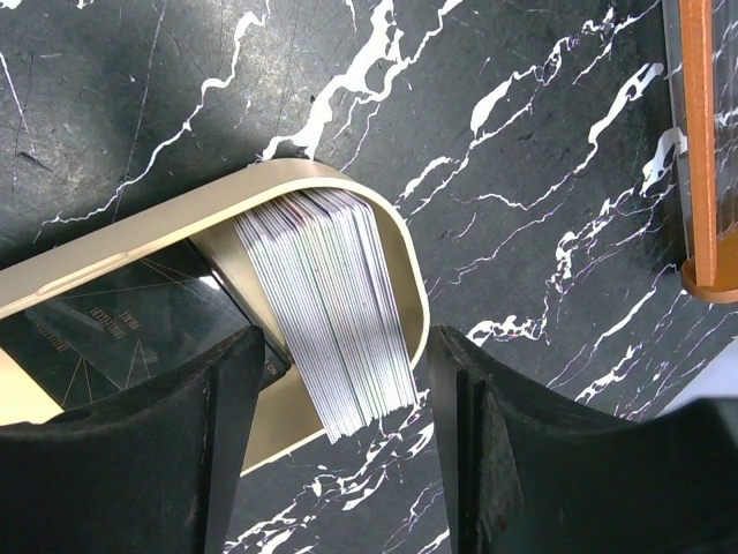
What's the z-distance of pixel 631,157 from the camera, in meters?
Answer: 0.247 meters.
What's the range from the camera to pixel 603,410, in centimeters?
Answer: 35.7 centimeters.
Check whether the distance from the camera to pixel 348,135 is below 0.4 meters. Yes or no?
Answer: Yes.
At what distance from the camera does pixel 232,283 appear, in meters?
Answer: 0.187 meters.
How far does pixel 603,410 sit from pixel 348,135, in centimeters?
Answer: 30.8 centimeters.
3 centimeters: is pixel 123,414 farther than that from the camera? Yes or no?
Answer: Yes.
